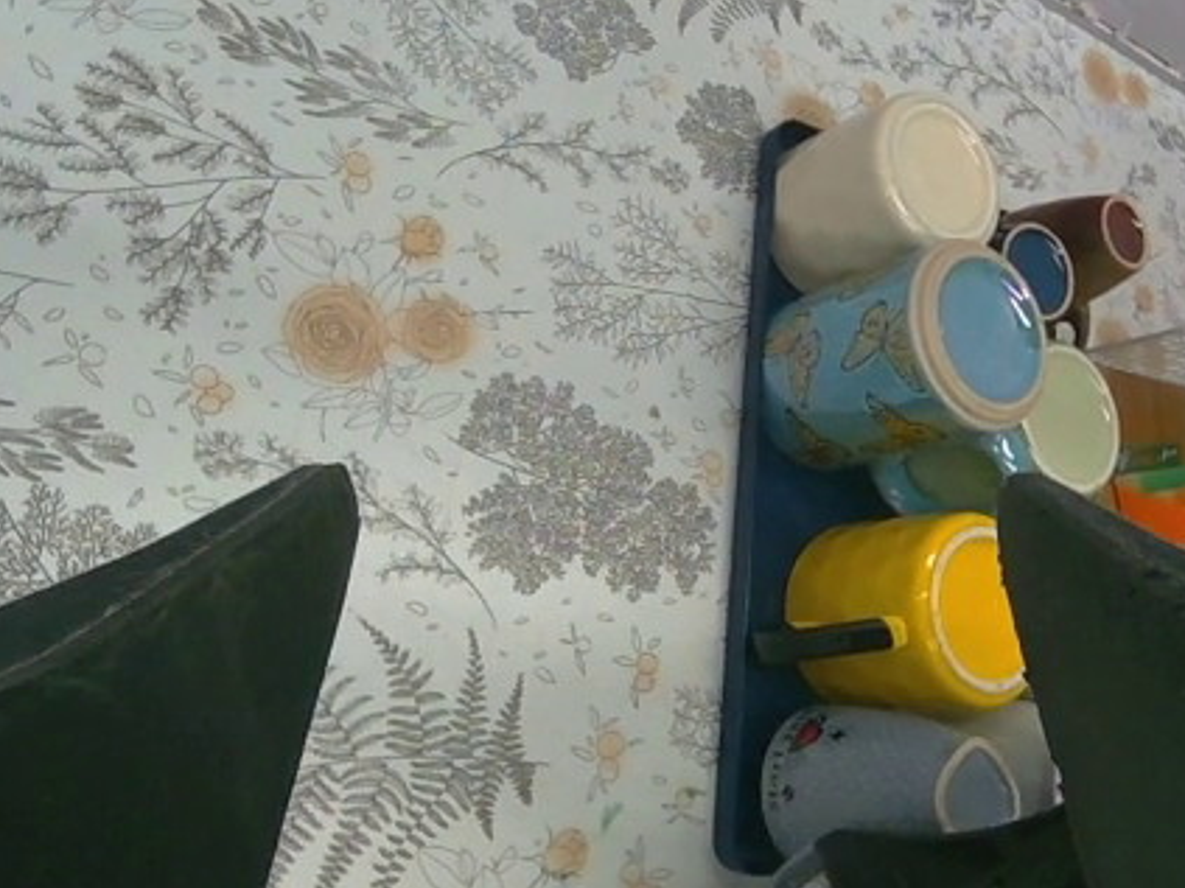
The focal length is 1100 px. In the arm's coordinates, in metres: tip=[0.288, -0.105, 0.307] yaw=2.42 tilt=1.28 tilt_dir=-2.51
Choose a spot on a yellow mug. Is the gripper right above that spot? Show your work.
Yellow mug: pixel (903, 620)
Where the gripper would land: (192, 636)
Gap right in the picture: about 0.255 m
Gap up in the picture: about 0.015 m
Picture right, in the arm's axes = (cos(yaw), sin(yaw)) = (cos(2.42), sin(2.42)) = (-0.751, 0.661)
Picture up, in the arm's axes = (-sin(yaw), cos(yaw)) = (-0.661, -0.751)
Move = gap right * picture right + gap up * picture up = 0.255 * (-0.751, 0.661) + 0.015 * (-0.661, -0.751) = (-0.201, 0.157) m
Target = tip + move = (0.288, -0.105) + (-0.201, 0.157) = (0.087, 0.052) m
Length of the move = sqrt((-0.201)^2 + 0.157^2) = 0.255 m
Lined up (within 0.02 m)? 0.255 >= 0.02, so no
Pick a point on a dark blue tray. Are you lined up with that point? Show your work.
Dark blue tray: pixel (791, 505)
Where the gripper would land: (192, 636)
Gap right in the picture: about 0.257 m
Gap up in the picture: about 0.074 m
Picture right, in the arm's axes = (cos(yaw), sin(yaw)) = (cos(2.42), sin(2.42)) = (-0.751, 0.661)
Picture up, in the arm's axes = (-sin(yaw), cos(yaw)) = (-0.661, -0.751)
Move = gap right * picture right + gap up * picture up = 0.257 * (-0.751, 0.661) + 0.074 * (-0.661, -0.751) = (-0.242, 0.114) m
Target = tip + move = (0.288, -0.105) + (-0.242, 0.114) = (0.046, 0.009) m
Length of the move = sqrt((-0.242)^2 + 0.114^2) = 0.268 m
Lined up (within 0.02 m)? 0.268 >= 0.02, so no
